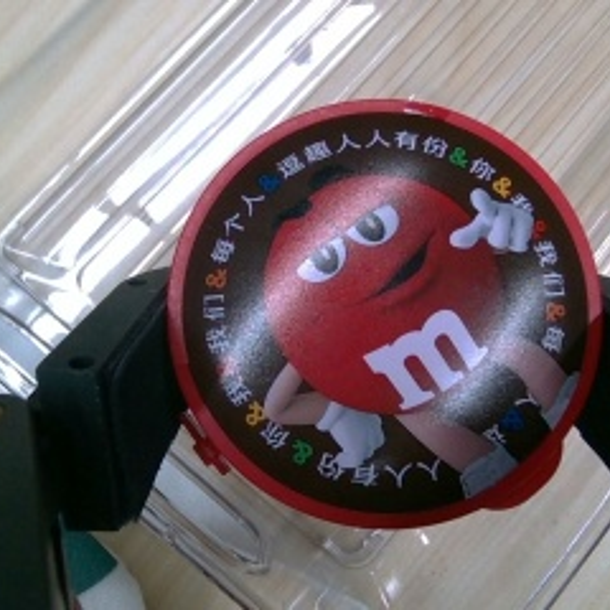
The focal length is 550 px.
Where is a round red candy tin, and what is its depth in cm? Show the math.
Location: (385, 298)
Edges: (171, 313), (598, 313)
Size in the image = 598 - 171 = 427 px
Physical size: about 6.7 cm
Distance = focal length * physical size / size in the image = 550 * 6.7 / 427 = 8.6 cm
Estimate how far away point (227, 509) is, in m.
0.17
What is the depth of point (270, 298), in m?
0.09
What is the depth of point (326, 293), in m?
0.09
